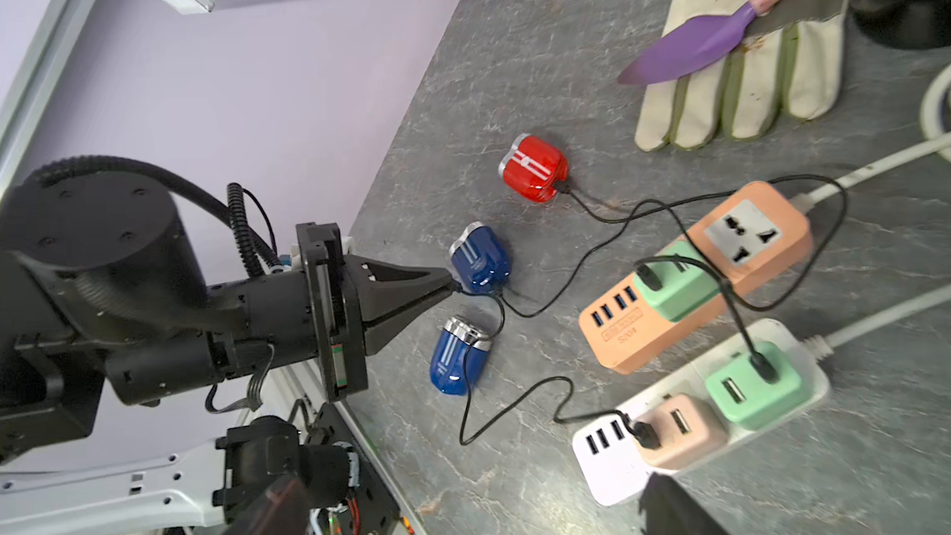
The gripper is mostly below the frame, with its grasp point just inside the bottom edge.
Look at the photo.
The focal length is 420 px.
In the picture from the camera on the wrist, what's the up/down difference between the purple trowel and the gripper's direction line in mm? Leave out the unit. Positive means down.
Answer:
-88
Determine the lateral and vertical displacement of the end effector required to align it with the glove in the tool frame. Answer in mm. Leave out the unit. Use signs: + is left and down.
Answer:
[-235, -72]
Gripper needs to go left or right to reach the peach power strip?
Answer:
right
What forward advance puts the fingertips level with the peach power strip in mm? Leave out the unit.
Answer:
192
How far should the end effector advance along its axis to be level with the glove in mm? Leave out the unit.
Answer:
285
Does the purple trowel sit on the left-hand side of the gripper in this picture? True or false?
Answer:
False.
